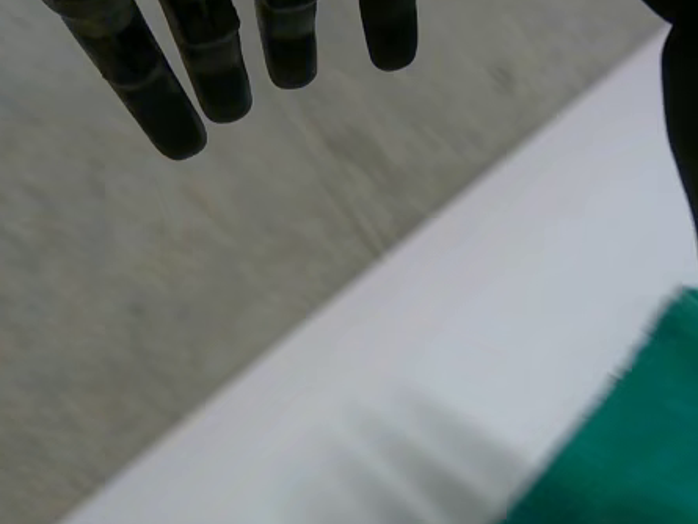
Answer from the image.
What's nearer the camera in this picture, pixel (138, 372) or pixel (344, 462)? pixel (344, 462)
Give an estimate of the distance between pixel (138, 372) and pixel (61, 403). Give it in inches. 2.4
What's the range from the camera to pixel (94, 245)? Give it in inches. 19.8
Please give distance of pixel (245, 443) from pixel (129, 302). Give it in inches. 6.0
